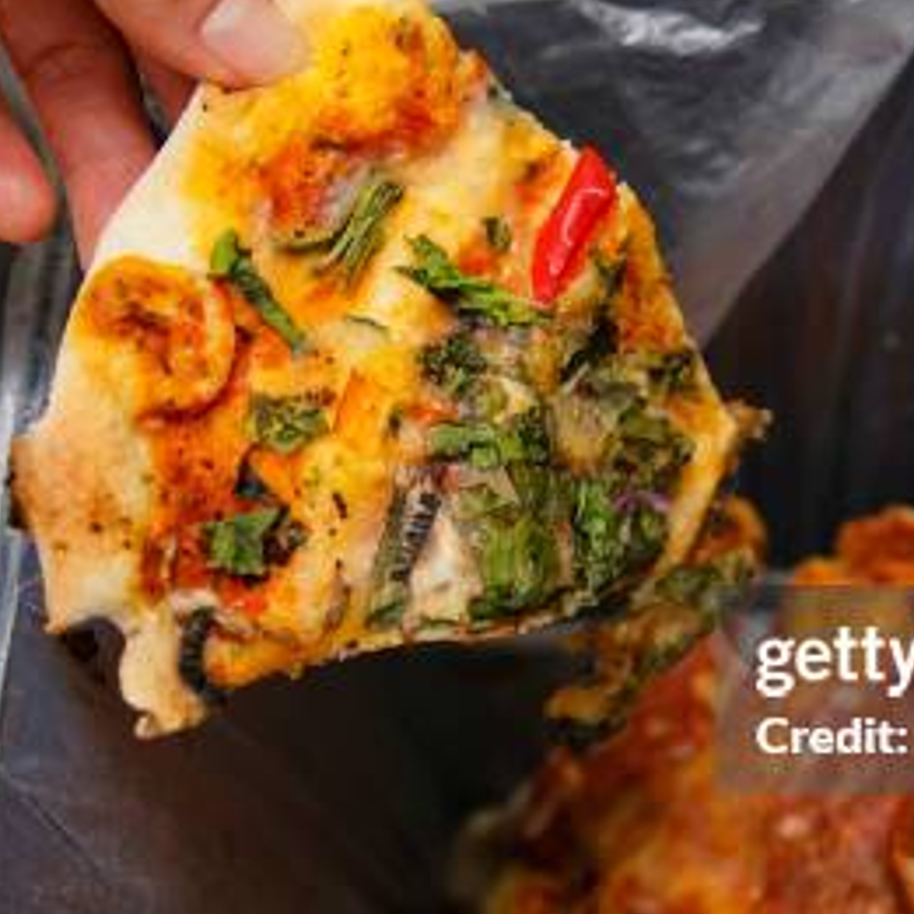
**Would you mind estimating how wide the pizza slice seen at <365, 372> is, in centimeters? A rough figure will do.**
13cm.

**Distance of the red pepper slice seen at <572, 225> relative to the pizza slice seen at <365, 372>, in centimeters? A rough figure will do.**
5cm.

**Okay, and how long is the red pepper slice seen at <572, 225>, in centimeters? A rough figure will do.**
3cm.

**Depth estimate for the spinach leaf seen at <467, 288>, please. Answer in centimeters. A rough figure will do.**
48cm.

